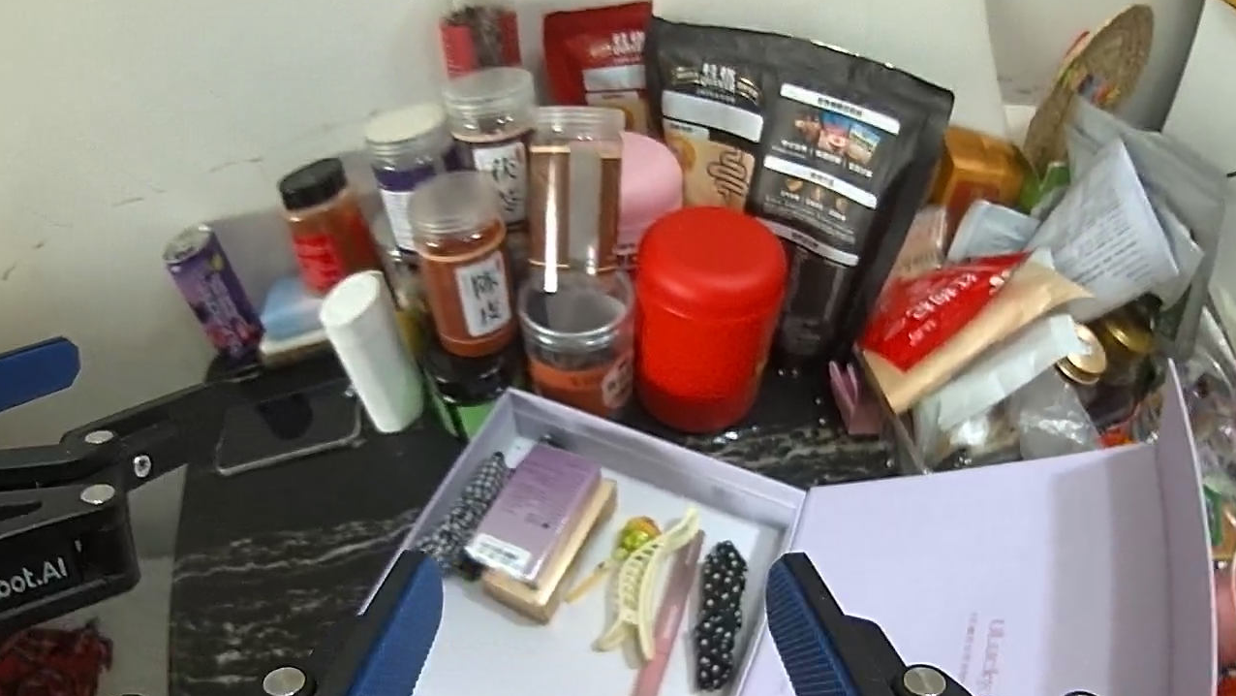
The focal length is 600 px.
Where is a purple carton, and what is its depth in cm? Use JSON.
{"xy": [533, 516], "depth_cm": 35.7}
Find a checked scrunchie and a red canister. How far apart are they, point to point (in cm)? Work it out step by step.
Checked scrunchie: at (463, 516), depth ≈ 36.7 cm
Red canister: at (710, 317), depth ≈ 36.5 cm
Difference across the image ≈ 19.9 cm
Depth difference = 36.7 − 36.5 = 0.2 cm
Distance = √(difference across the image² + depth difference²) = √(19.9² + 0.2²) = 19.9 cm
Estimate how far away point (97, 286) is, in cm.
43.9
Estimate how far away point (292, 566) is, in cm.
39.5
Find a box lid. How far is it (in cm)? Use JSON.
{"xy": [1005, 593], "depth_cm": 22.1}
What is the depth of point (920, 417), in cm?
41.0
